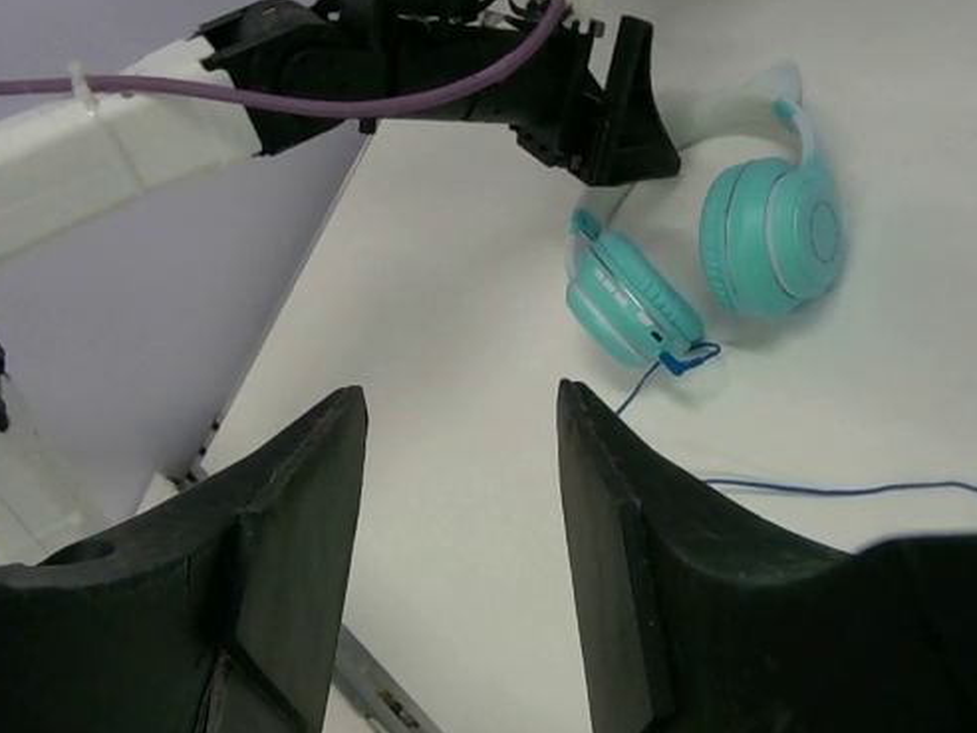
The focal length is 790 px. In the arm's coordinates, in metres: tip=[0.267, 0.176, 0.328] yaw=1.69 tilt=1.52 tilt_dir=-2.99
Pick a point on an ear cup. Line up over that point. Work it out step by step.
Ear cup: at (628, 261)
Spot straight below the gripper: (919, 660)
Offset right in the picture ≈ -0.066 m
Offset up in the picture ≈ 0.203 m
Picture right, in the arm's axes = (cos(yaw), sin(yaw)) = (cos(1.69), sin(1.69)) = (-0.119, 0.993)
Picture up, in the arm's axes = (-sin(yaw), cos(yaw)) = (-0.993, -0.119)
Move = offset right × picture right + offset up × picture up = -0.066 × (-0.119, 0.993) + 0.203 × (-0.993, -0.119) = (-0.194, -0.090) m
Target = tip + move = (0.267, 0.176) + (-0.194, -0.090) = (0.073, 0.086) m
Length of the move = √((-0.194)² + (-0.090)²) = 0.214 m
Lined up already (within 0.02 m)? 0.214 ≥ 0.02, so no
